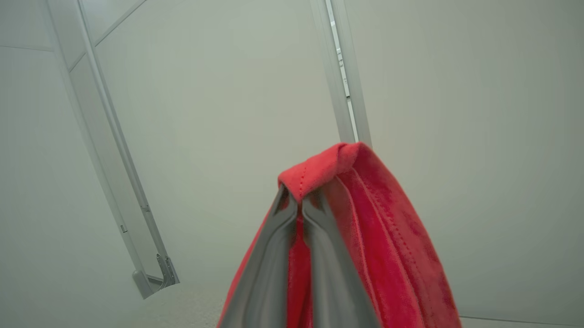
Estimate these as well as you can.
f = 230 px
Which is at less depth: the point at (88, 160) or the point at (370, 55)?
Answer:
the point at (370, 55)
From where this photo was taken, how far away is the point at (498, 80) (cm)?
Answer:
42.5 centimeters
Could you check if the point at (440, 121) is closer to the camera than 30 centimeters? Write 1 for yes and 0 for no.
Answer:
0
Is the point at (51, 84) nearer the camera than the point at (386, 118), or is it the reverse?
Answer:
the point at (386, 118)
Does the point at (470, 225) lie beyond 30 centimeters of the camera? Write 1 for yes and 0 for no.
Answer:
1
